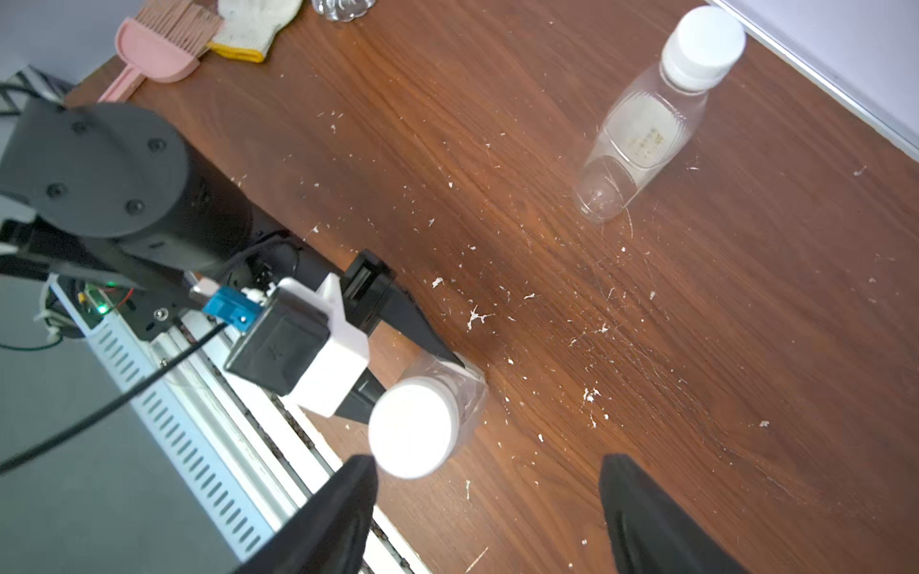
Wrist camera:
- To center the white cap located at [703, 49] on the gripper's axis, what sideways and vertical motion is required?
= Right 13.4 cm and up 12.2 cm.
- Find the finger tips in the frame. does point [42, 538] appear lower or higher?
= Lower.
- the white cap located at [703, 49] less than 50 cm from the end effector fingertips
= Yep.
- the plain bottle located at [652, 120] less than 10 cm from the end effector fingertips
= Nope.
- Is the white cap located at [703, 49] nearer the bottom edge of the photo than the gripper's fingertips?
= Nope.
